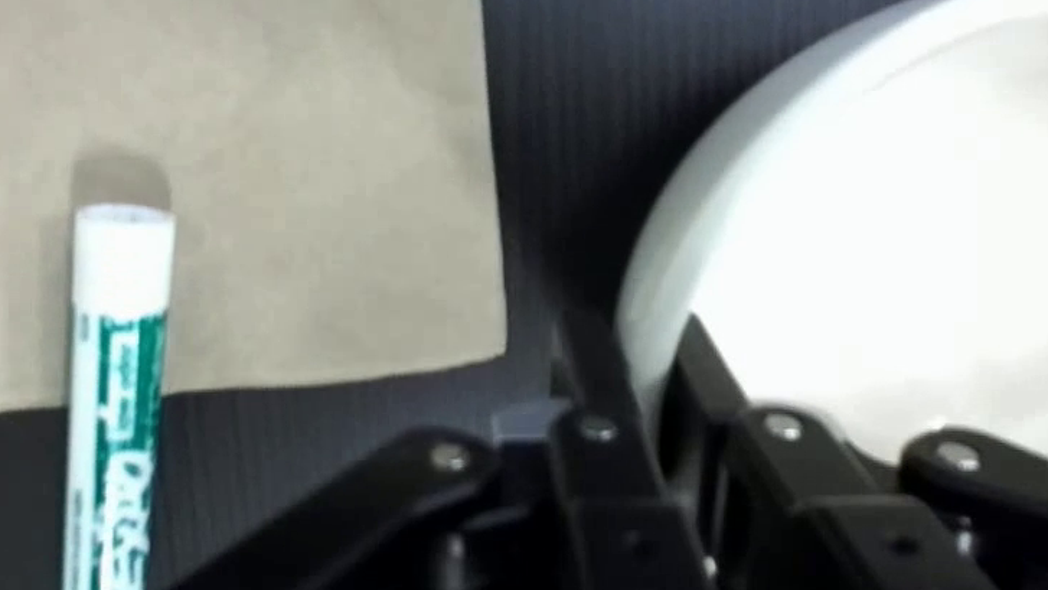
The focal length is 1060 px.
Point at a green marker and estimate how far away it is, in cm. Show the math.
Location: (114, 437)
Edges: (68, 426), (157, 433)
Size in the image = √((157 − 68)² + (433 − 426)²) = 89 px
Physical size ≈ 1.7 cm
Depth = focal length × physical size ÷ size in the image = 1060 × 1.7 ÷ 89 = 20.2 cm
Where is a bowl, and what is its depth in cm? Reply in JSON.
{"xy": [1028, 205], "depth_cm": 18.0}
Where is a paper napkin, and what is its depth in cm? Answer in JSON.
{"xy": [51, 77], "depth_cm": 20.3}
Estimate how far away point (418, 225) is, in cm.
21.3
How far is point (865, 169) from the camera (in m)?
0.179
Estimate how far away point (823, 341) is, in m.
0.189
